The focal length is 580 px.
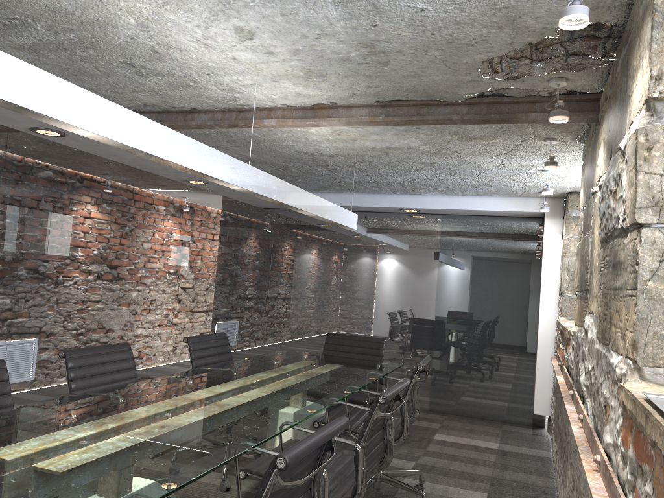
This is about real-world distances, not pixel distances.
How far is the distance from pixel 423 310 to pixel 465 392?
91 cm

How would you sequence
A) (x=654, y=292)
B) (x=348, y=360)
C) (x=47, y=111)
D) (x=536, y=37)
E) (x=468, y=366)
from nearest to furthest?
(x=654, y=292), (x=47, y=111), (x=536, y=37), (x=348, y=360), (x=468, y=366)

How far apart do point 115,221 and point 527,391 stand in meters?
4.15

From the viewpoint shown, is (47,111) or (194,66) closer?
(47,111)

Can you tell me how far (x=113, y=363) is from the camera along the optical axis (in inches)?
115

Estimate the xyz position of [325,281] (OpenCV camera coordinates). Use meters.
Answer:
(-0.07, 0.36, 6.31)

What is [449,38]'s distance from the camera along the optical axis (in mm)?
2064

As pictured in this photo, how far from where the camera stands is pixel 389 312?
6055 mm

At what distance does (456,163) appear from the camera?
4.09 m

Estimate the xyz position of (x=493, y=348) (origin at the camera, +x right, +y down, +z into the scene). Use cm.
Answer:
(159, 98, 566)

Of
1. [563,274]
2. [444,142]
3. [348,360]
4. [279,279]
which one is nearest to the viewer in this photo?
[444,142]

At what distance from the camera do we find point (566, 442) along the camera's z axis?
129 inches

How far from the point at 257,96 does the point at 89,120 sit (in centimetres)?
135

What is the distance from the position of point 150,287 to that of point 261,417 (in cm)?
375

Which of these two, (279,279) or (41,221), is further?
(279,279)

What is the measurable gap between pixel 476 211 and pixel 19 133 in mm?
3904

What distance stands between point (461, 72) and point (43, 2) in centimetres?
160

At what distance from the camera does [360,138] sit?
3607mm

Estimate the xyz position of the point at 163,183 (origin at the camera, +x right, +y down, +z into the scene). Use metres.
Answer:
(-1.68, -0.66, 5.73)

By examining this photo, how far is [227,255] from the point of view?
6.74 m

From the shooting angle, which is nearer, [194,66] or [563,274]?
[194,66]

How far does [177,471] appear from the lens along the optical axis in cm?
155

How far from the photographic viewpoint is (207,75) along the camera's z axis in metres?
2.66
